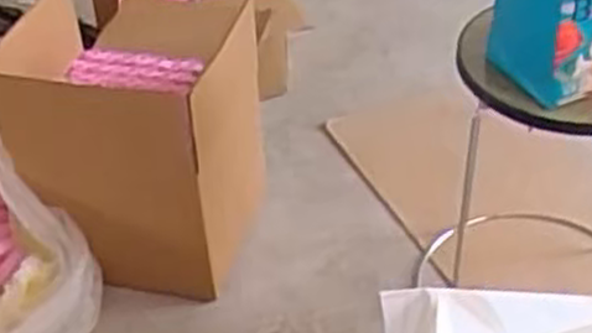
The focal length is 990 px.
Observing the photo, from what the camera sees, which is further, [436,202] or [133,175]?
[436,202]

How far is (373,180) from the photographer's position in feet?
5.381

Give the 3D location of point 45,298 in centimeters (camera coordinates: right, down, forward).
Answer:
(-34.1, 18.1, 135.0)

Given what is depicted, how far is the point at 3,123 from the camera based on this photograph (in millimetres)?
1378

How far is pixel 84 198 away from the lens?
1426 mm

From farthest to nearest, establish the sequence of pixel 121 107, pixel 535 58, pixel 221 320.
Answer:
pixel 221 320, pixel 121 107, pixel 535 58

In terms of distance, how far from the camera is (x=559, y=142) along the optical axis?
5.362 feet

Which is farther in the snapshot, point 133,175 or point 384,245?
point 384,245

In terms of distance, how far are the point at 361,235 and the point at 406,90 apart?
0.395m

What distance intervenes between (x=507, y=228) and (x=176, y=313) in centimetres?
54.6

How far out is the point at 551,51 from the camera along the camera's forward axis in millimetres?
1103

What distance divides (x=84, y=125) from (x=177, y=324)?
33.7 centimetres

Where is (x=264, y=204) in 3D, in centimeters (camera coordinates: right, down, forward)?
(-5.0, 6.1, 156.5)

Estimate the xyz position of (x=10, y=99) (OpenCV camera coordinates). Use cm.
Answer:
(-38.0, -8.9, 133.9)

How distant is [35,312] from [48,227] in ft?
0.511

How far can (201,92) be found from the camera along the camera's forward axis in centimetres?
129.7

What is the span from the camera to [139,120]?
4.216 feet

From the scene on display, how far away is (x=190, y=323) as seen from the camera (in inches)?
57.29

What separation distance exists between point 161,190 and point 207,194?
0.066 meters

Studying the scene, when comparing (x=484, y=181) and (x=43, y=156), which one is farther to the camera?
(x=484, y=181)

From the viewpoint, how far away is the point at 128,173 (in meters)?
1.367

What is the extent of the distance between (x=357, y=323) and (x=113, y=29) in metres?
0.613

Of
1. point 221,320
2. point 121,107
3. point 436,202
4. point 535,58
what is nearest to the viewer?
point 535,58
